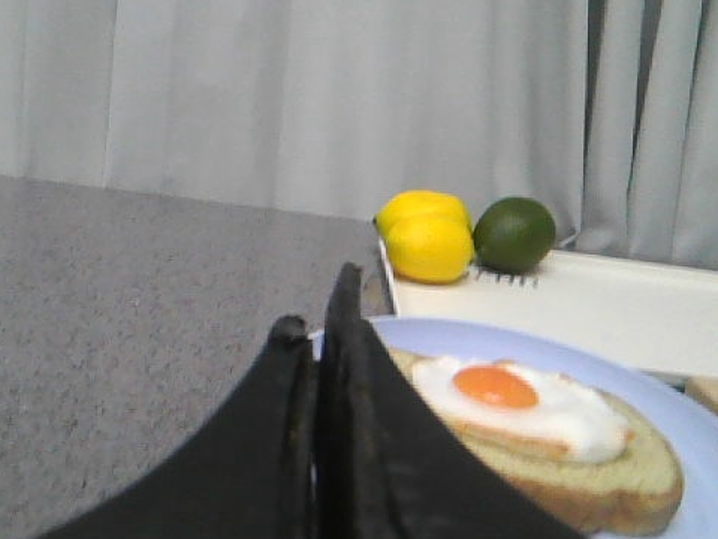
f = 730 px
- point (187, 120) z-depth: 76 cm
- lens-to-point (684, 289) distance: 71 cm
- depth to point (715, 364): 53 cm
